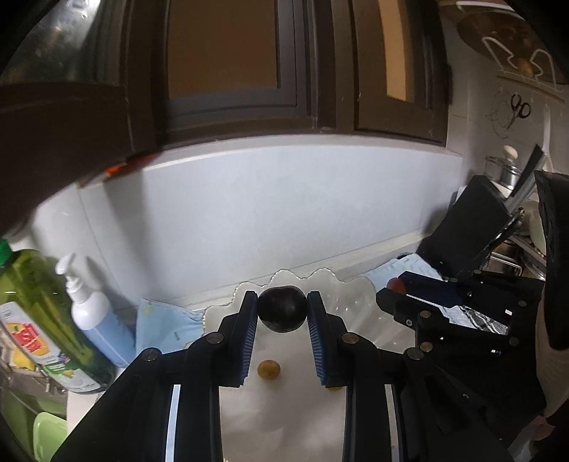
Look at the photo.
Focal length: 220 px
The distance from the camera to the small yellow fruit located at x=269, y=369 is 22.8 centimeters.
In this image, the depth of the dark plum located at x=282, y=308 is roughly 10.6 centimeters.
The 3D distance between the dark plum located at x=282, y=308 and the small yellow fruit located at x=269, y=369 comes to 17.0 centimeters.
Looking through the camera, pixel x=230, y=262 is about 29.2 centimeters away.
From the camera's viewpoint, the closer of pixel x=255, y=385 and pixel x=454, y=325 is pixel x=454, y=325.
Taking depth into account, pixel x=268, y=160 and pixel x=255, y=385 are 27.1 centimeters apart.
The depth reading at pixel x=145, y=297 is 26.4 centimeters.
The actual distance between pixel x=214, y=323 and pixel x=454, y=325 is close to 25.0 centimeters.
